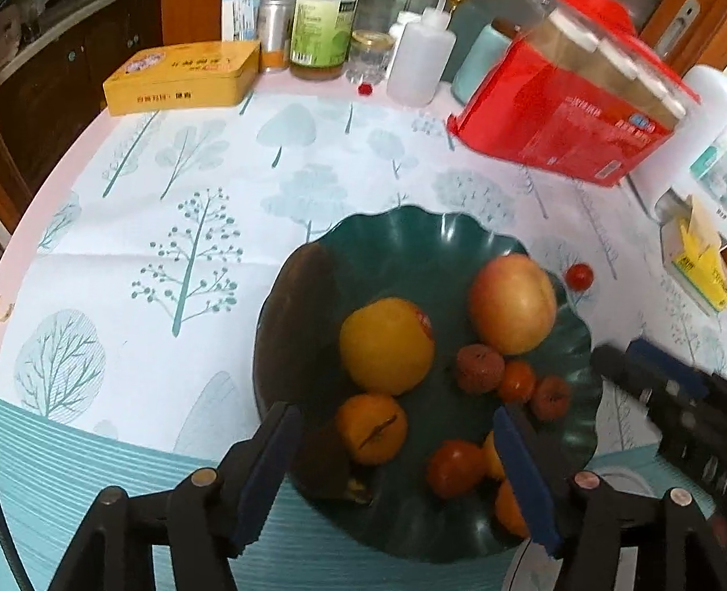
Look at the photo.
The distance between the lens and the surface at <241, 79> is 31.5 cm.
The distance from the camera to the surface at <319, 340> comes out to 17.6 cm.
The surface at <456, 48> has a depth from the camera of 39.8 cm.
The camera depth at the surface at <176, 174> is 27.0 cm.
The surface at <335, 530> is at a depth of 16.5 cm.
